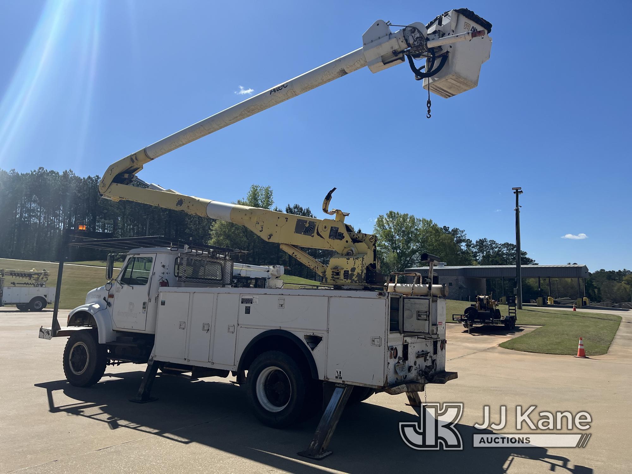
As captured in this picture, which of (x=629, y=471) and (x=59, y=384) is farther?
(x=59, y=384)

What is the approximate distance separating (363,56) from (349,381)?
5.77 metres

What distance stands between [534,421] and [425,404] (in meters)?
1.78

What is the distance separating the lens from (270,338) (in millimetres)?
6750

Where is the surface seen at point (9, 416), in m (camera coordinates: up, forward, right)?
(-2.76, 6.71, -4.69)

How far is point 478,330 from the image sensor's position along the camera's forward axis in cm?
2402

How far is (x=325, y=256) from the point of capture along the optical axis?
79.1 m

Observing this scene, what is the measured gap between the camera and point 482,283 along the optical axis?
2376 inches

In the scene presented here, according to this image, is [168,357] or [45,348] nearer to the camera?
[168,357]

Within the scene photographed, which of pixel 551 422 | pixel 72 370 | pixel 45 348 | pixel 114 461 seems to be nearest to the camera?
pixel 114 461

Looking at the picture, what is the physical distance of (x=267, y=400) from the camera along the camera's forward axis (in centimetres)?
662

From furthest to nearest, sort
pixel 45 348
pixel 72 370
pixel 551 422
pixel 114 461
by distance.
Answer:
pixel 45 348 > pixel 72 370 > pixel 551 422 > pixel 114 461

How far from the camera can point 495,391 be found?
9570 millimetres

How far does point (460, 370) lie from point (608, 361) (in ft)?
19.5

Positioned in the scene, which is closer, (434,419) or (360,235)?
(434,419)

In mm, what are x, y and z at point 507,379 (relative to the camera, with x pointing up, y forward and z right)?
(-3603, 11078, 4842)

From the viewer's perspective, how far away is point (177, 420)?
6840 millimetres

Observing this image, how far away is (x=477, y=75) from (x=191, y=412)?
7.62 meters

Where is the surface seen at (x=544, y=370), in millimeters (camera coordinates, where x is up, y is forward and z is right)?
(-3864, 12641, 6611)

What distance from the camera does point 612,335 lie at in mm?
21625

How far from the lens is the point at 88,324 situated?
9.23 meters

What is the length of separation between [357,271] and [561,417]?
431 centimetres
